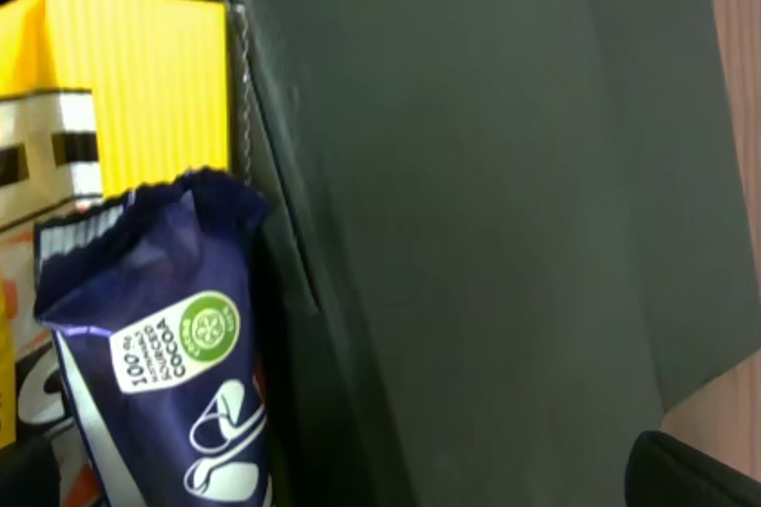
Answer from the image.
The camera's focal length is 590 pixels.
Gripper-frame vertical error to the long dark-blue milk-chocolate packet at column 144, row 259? Looking through the wrist camera, the vertical separation between the gripper's forward line and the long dark-blue milk-chocolate packet is 3.8 cm up.
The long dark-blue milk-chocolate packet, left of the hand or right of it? In the photo, the long dark-blue milk-chocolate packet is found to the left of the gripper.
